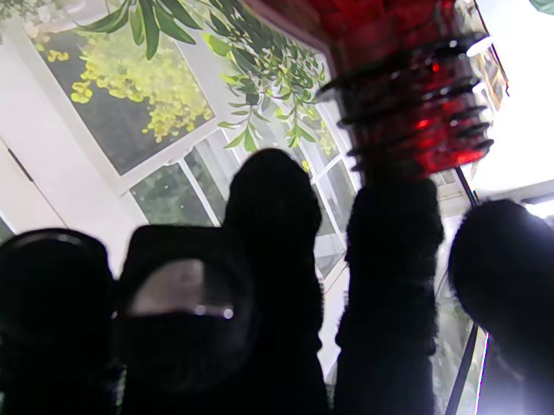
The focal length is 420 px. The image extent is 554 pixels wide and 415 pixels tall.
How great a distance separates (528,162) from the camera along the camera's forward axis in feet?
11.53

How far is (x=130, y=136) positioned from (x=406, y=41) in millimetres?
489

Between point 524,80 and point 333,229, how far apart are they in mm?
2904

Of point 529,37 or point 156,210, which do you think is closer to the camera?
point 156,210

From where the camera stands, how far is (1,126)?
40.0cm

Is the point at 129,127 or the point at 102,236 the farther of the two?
the point at 129,127

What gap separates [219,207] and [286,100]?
0.28m

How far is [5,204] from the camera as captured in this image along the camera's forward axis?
394 millimetres

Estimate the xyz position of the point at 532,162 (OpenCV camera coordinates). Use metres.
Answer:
(2.001, -0.356, 3.502)

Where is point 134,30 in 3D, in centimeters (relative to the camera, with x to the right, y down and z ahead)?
(-19.1, -23.7, 54.7)

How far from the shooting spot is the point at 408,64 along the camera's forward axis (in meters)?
0.09

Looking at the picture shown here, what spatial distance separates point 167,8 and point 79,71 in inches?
7.55

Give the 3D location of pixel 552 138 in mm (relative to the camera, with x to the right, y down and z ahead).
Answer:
(2045, -517, 3337)

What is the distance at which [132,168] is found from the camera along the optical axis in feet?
1.70

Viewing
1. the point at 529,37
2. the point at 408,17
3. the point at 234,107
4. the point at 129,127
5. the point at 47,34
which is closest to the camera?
the point at 408,17

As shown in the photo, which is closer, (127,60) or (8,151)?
(8,151)

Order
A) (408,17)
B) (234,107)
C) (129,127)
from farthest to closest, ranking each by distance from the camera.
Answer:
(234,107), (129,127), (408,17)

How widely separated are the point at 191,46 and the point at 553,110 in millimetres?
3348

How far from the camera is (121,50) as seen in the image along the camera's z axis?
0.53 m

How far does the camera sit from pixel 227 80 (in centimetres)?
67.4

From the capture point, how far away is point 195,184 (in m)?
0.60

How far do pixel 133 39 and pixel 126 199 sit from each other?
0.709 ft

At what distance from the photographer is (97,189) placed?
0.47m
